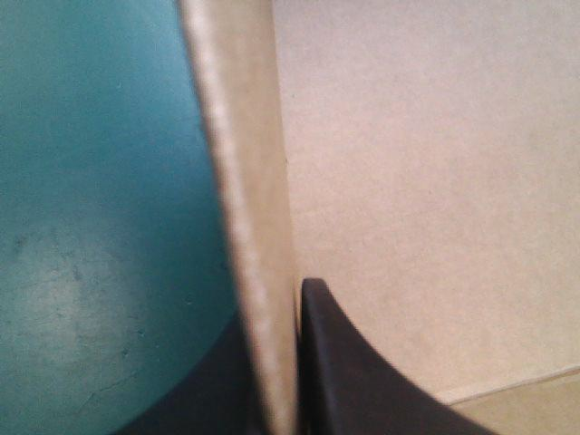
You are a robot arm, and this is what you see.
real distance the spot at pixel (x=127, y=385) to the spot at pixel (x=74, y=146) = 5 inches
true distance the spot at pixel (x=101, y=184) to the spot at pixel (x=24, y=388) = 5 inches
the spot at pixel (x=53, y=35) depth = 9 inches
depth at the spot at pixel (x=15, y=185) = 9 inches
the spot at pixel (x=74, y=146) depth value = 9 inches
